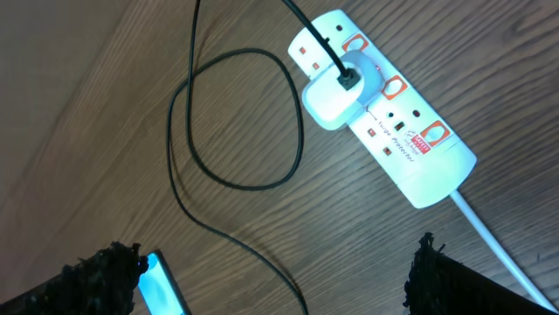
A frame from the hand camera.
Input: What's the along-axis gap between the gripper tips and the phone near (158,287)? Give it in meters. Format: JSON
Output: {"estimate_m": 0.237}
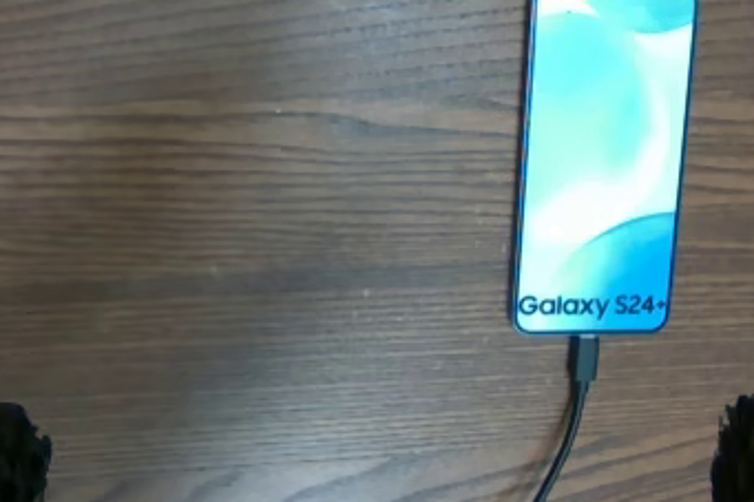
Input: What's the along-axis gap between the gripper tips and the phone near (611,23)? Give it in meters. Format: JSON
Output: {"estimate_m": 0.238}
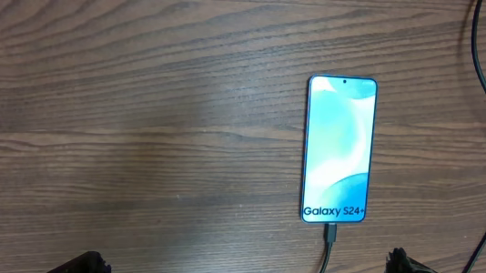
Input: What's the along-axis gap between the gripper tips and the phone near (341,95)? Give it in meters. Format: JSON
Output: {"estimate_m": 0.238}
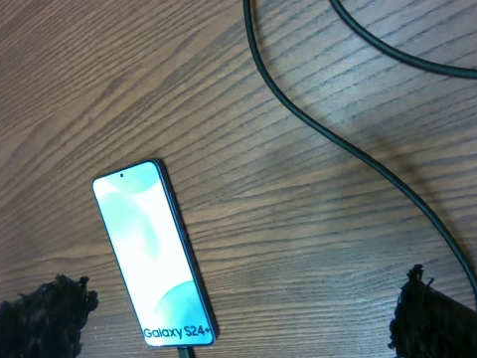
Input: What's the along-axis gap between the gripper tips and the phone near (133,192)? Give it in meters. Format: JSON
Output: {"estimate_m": 0.160}
